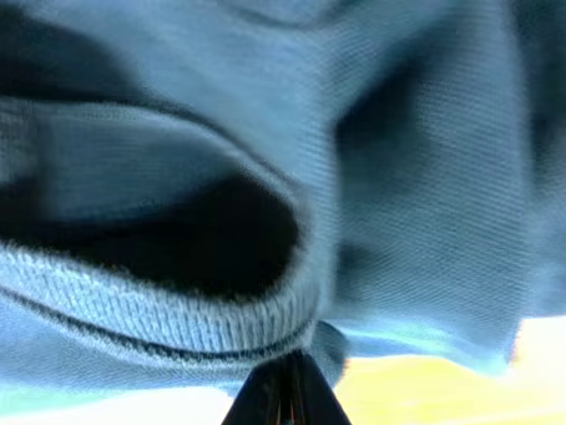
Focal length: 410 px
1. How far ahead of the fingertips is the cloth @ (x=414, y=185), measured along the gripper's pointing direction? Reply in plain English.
The fingertips would draw even with the cloth @ (x=414, y=185) after a forward move of 2.1 cm.
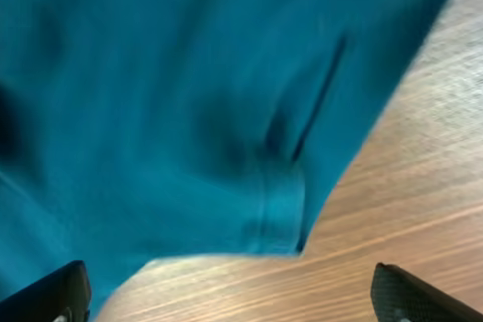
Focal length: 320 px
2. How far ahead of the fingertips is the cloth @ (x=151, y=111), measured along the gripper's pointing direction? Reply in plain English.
The fingertips would draw even with the cloth @ (x=151, y=111) after a forward move of 6.3 cm.
